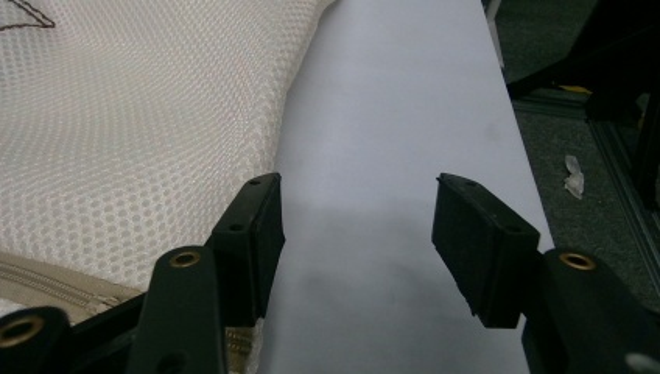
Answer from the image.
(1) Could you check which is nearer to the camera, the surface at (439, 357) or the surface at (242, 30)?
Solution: surface at (439, 357)
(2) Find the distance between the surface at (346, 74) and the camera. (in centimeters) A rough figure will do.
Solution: 18
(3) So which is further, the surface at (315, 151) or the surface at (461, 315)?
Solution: surface at (315, 151)
